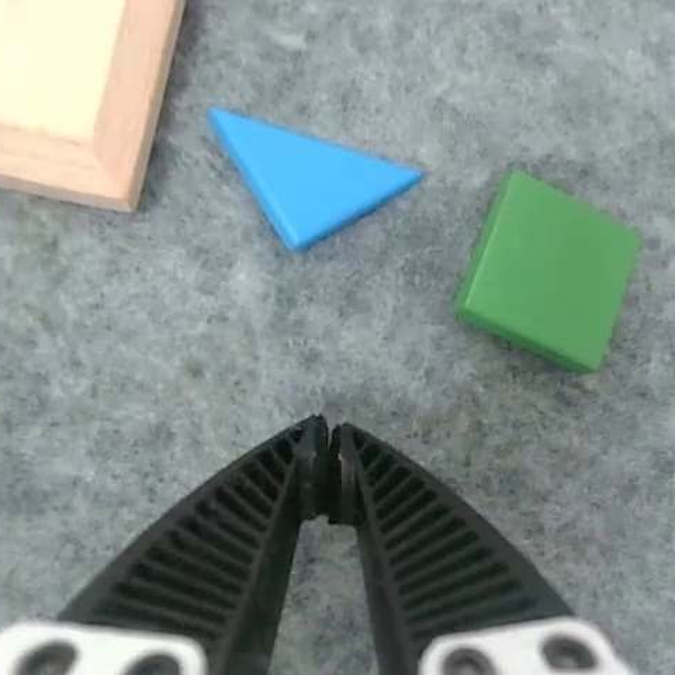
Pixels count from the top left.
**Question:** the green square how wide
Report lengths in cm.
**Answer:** 3.6cm

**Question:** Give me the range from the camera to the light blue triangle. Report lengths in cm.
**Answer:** 13.5cm

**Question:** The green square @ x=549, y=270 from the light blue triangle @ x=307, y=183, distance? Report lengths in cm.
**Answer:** 5.7cm

